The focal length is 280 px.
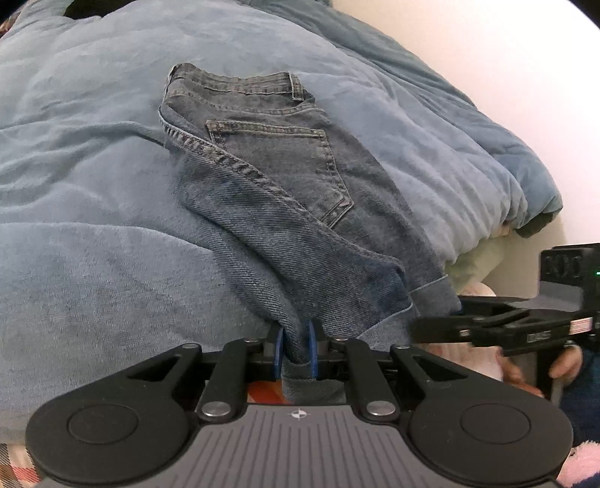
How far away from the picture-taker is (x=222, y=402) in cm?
6.5

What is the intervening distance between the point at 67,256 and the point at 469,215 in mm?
410

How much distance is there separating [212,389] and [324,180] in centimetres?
17.7

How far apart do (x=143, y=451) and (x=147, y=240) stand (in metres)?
0.141

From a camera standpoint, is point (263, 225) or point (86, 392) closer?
point (86, 392)

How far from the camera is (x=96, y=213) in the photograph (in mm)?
158

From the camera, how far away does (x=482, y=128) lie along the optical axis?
0.621m

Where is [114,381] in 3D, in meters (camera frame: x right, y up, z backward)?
(-0.056, -0.034, -0.063)

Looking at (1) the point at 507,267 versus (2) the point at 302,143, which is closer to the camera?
(2) the point at 302,143

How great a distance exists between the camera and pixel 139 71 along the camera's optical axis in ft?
0.853

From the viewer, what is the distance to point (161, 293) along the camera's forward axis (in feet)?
0.472

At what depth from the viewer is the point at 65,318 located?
10.9cm

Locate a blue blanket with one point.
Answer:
[94,187]

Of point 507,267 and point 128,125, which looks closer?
point 128,125

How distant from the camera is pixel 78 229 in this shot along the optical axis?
147 millimetres

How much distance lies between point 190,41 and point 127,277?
434 millimetres

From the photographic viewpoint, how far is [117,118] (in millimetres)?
212

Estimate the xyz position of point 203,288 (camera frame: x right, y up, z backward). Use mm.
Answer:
(-58, -14, -156)
